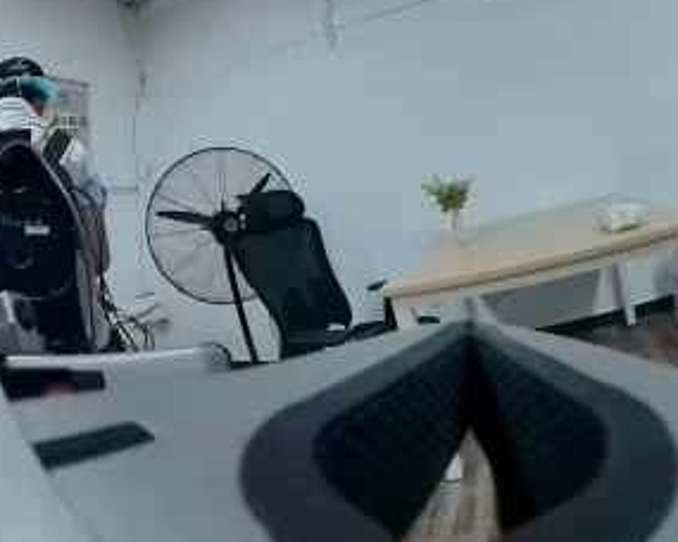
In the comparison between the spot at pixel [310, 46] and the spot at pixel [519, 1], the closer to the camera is the spot at pixel [519, 1].
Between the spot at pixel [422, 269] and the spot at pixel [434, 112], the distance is 1.04 m.
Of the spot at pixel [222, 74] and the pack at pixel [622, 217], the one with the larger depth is the spot at pixel [222, 74].
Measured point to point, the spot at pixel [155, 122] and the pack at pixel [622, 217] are 3.16 m apart.
